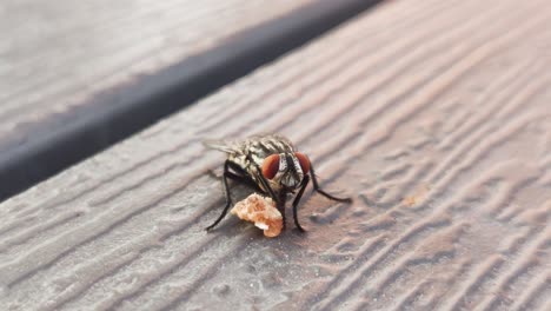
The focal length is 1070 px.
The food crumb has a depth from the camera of 0.070 m.
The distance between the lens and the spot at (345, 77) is 0.088 m.
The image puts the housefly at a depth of 0.076 m.
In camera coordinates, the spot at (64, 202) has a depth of 0.073 m.
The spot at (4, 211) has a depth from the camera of 0.071 m.
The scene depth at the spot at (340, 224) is 0.071 m.
